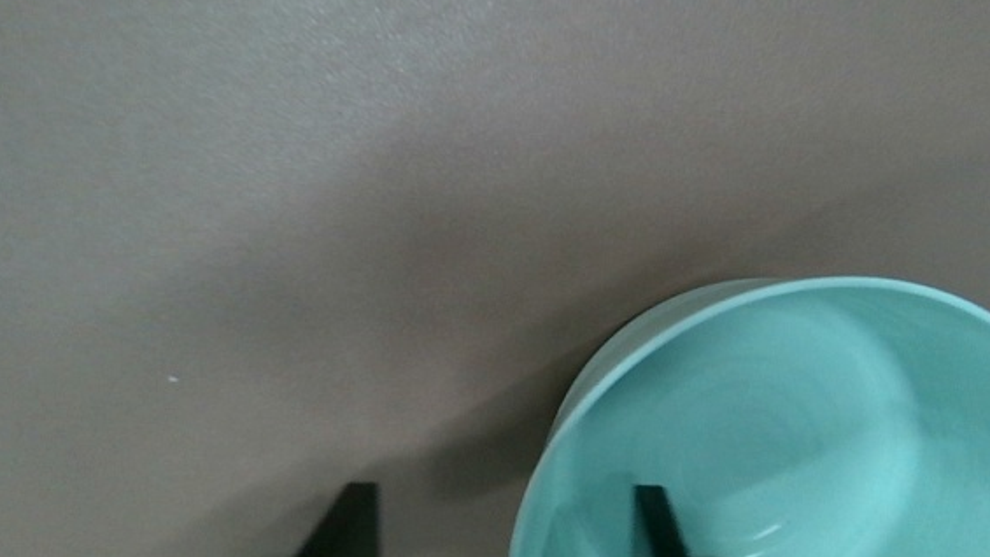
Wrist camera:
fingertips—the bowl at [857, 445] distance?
It's 9.0 centimeters.
